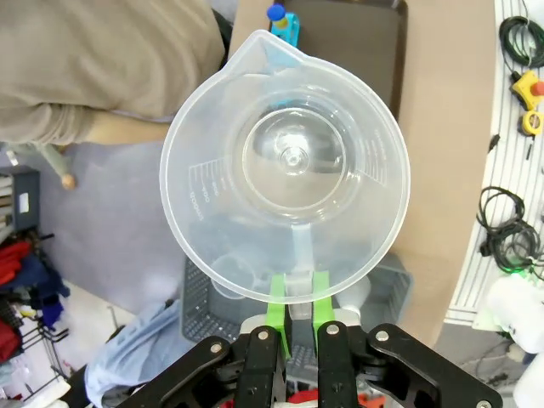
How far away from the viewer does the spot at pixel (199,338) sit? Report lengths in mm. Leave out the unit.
678
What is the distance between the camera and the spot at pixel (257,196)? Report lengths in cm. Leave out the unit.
19.6
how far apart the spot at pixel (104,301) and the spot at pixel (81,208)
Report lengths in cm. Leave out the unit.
75.7
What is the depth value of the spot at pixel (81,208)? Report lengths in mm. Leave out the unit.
2037
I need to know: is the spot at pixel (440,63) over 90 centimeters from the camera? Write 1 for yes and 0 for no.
0
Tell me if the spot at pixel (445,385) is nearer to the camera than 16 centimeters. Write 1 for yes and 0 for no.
1
